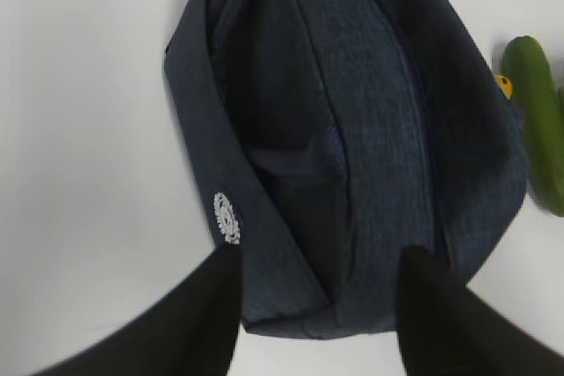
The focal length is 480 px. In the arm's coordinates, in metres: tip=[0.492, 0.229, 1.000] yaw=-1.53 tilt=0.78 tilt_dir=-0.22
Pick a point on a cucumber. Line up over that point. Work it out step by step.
Cucumber: pixel (553, 170)
Going straight down, the gripper lands at: (237, 309)
Gap right in the image: about 0.242 m
Gap up in the image: about 0.109 m
Image right, in the arm's axes = (cos(yaw), sin(yaw)) = (cos(-1.53), sin(-1.53)) = (0.041, -0.999)
Image up, in the arm's axes = (-sin(yaw), cos(yaw)) = (0.999, 0.041)
Move = gap right * image right + gap up * image up = 0.242 * (0.041, -0.999) + 0.109 * (0.999, 0.041) = (0.119, -0.237) m
Goal = tip + move = (0.492, 0.229) + (0.119, -0.237) = (0.611, -0.008) m
Distance to move = sqrt(0.119^2 + (-0.237)^2) = 0.265 m
Already lined up (within 0.02 m)? 0.265 >= 0.02, so no
